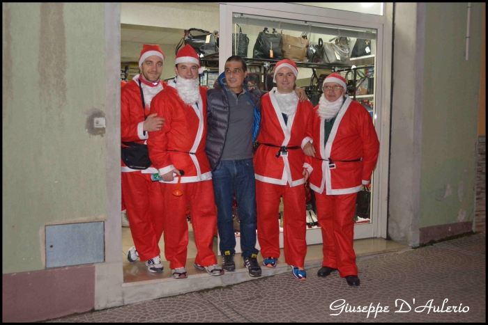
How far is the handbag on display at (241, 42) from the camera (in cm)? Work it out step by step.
Edge pixels: (239, 24), (239, 56)
True span ≈ 32.2 cm
Span in pixels = 56 − 24 = 32 px
Focal length ≈ 460 px
Distance from the camera = focal length × true span ÷ span in pixels = 460 × 32.2 ÷ 32 = 462.9 cm
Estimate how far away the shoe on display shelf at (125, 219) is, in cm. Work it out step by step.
Edge pixels: (124, 209), (125, 227)
True span ≈ 23.0 cm
Span in pixels = √((125 − 124)² + (227 − 209)²) = 18 px
Distance from the camera = focal length × true span ÷ span in pixels = 460 × 23.0 ÷ 18 = 587.8 cm
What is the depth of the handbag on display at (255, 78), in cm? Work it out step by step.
Edge pixels: (254, 66), (255, 88)
True span ≈ 23.5 cm
Span in pixels = √((255 − 254)² + (88 − 66)²) = 22 px
Distance from the camera = focal length × true span ÷ span in pixels = 460 × 23.5 ÷ 22 = 491.4 cm
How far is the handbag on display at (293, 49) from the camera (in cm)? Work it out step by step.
Edge pixels: (294, 36), (294, 61)
True span ≈ 27.5 cm
Span in pixels = 61 − 36 = 25 px
Distance from the camera = focal length × true span ÷ span in pixels = 460 × 27.5 ÷ 25 = 506.0 cm
